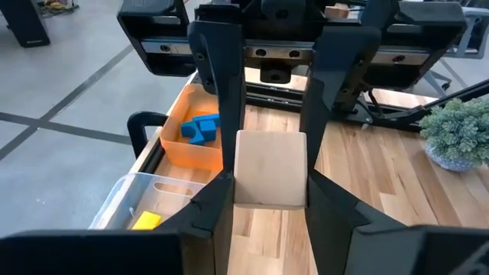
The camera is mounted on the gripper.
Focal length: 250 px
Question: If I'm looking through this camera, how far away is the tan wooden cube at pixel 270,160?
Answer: 10.0cm

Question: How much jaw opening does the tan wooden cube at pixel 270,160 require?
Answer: 2.9cm

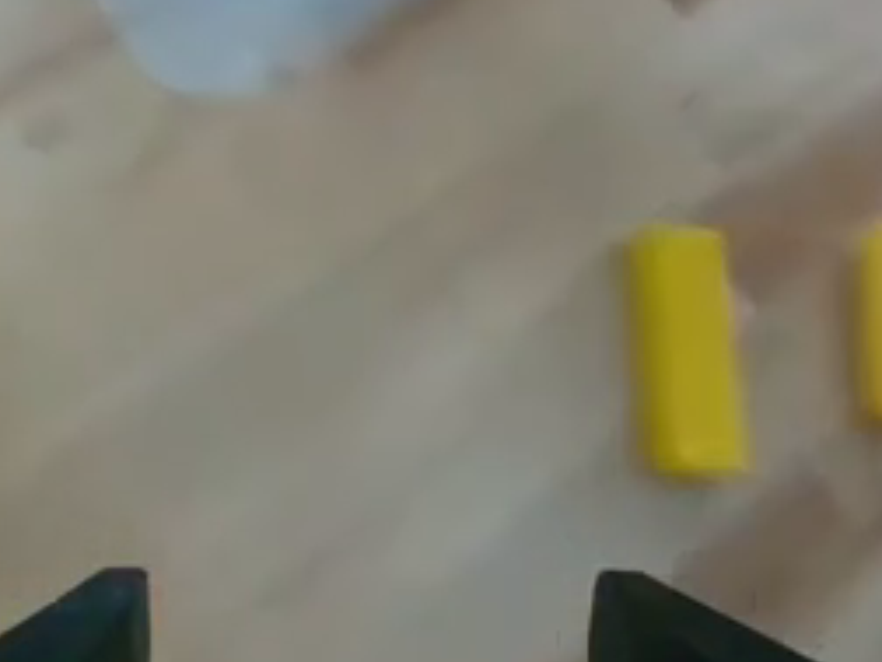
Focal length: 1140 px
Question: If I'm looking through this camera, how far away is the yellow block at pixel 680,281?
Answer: 34.1cm

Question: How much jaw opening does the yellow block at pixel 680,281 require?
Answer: 2.8cm

